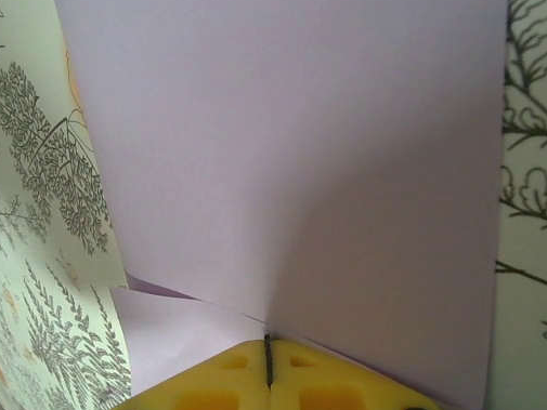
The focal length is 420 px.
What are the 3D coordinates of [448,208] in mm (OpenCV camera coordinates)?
(24, 0, 57)

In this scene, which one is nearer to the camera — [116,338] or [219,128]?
[219,128]

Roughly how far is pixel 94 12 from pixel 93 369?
0.15 metres

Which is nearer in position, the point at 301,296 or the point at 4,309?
the point at 301,296

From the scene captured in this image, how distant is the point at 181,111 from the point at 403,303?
0.06 metres

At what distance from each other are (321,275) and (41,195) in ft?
0.42

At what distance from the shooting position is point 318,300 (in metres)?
0.08

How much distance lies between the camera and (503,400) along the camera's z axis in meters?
0.06

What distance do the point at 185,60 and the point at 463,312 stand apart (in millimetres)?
65

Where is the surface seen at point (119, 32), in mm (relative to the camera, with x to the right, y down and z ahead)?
(-34, -38, 93)

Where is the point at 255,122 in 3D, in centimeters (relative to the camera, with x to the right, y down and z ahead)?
(-0.3, -1.5, 7.5)

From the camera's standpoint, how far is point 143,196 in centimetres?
10.8

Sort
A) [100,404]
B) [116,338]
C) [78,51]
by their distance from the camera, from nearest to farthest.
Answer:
[78,51]
[116,338]
[100,404]

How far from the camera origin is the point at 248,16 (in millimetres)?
68

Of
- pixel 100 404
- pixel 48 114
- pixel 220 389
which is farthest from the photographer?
pixel 100 404

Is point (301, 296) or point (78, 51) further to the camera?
point (78, 51)

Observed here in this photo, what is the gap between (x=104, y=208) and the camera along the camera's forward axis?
127 mm

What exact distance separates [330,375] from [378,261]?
0.073 ft

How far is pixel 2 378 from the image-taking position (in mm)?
386

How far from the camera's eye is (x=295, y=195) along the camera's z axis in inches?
2.94

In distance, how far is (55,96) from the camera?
124mm

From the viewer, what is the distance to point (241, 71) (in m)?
0.07
